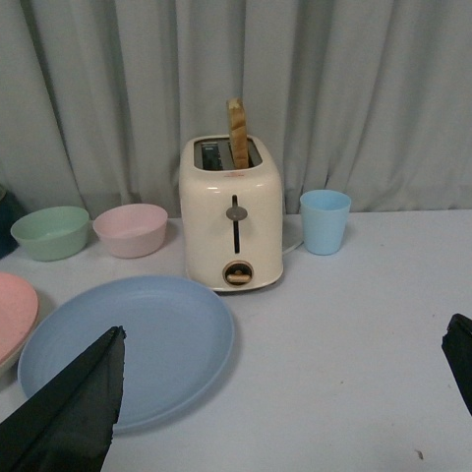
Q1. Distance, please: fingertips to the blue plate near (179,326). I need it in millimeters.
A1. ~395 mm.

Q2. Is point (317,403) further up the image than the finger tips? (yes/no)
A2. No.

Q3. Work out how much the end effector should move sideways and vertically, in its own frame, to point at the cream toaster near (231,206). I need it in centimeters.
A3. Left by 1.6 cm; down by 12.7 cm.

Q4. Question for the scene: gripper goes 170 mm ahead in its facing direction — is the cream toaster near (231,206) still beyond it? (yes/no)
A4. Yes.

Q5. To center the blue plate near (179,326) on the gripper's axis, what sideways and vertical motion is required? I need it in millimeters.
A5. Left by 80 mm; down by 261 mm.

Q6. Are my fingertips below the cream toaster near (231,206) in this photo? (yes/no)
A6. Yes.

